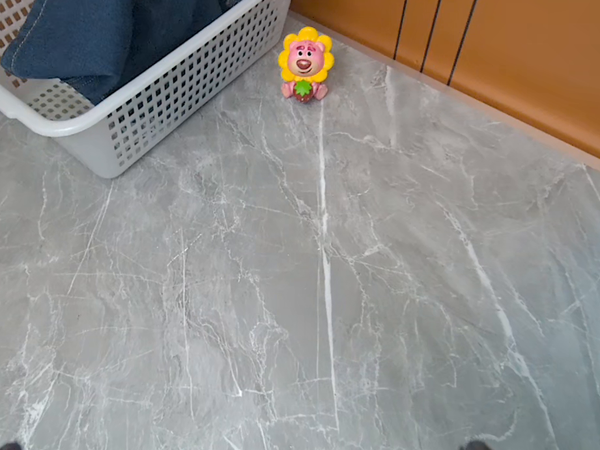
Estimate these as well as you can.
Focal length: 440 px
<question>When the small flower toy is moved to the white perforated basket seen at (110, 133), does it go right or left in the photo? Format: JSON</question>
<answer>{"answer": "left"}</answer>
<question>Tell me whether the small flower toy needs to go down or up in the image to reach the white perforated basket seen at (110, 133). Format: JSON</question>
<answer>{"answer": "down"}</answer>
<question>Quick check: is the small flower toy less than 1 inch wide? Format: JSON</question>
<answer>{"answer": false}</answer>
